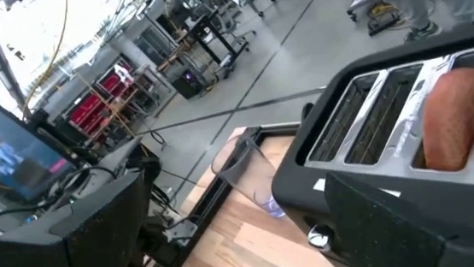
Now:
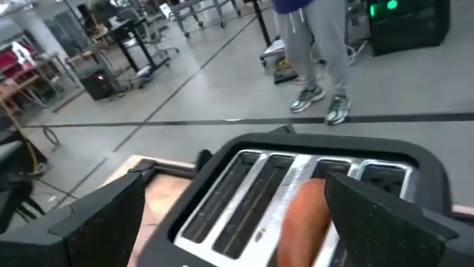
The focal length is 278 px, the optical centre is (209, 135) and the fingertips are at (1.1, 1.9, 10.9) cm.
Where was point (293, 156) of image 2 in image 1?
[420, 63]
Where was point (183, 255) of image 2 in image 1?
[316, 172]
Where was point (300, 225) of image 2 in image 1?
[446, 111]
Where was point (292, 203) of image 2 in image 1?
[430, 96]
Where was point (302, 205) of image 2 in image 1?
[445, 91]
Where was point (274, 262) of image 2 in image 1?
[420, 157]
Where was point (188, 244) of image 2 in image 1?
[319, 163]
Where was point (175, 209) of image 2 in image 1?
[297, 140]
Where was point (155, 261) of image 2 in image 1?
[291, 181]
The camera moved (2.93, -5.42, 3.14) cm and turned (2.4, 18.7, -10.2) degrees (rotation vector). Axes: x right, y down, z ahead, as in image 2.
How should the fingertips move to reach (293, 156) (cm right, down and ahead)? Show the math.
In image 1: (420, 63)
Lens distortion: small
Without the rotation = (420, 63) rotated by (-2.4, -18.7, 10.2) degrees = (308, 111)
Disparity in y = 111 - 156 = -45 px
Pixels from centre = 111 - 135 = -24 px
Depth = (focal length * move down - pixels from centre * move ahead) / disparity = (278 * (-5.42) - (-24) * 3.14) / (-45) = (-1506.76 - (-75.36)) / (-45) = -1431.4 / (-45) = 31.8 cm
Right of the camera = (x - centre x) * depth / focal length = (293 - 209) * 31.8 / 278 = 9.6 cm
Down from the camera = (y - centre y) * depth / focal length = (156 - 135) * 31.8 / 278 = 2.4 cm
From the fingertips = (right, down, depth) - fingertips = (9.6, 2.4, 31.8) - (1.1, 1.9, 10.9) = (8.5, 0.5, 20.9) cm
Between the fingers? no
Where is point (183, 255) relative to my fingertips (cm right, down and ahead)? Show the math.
In image 1: (316, 172)
Lens distortion: small
Without the rotation = (316, 172) rotated by (-2.4, -18.7, 10.2) degrees = (213, 191)
Disparity in y = 191 - 255 = -64 px
Pixels from centre = 191 - 135 = 56 px
Depth = (focal length * move down - pixels from centre * move ahead) / disparity = (278 * (-5.42) - 56 * 3.14) / (-64) = (-1506.76 - 175.84) / (-64) = -1682.6 / (-64) = 26.3 cm
Right of the camera = (x - centre x) * depth / focal length = (183 - 209) * 26.3 / 278 = -2.5 cm
Down from the camera = (y - centre y) * depth / focal length = (255 - 135) * 26.3 / 278 = 11.4 cm
From the fingertips = (right, down, depth) - fingertips = (-2.5, 11.4, 26.3) - (1.1, 1.9, 10.9) = (-3.6, 9.5, 15.4) cm
Between the fingers? no
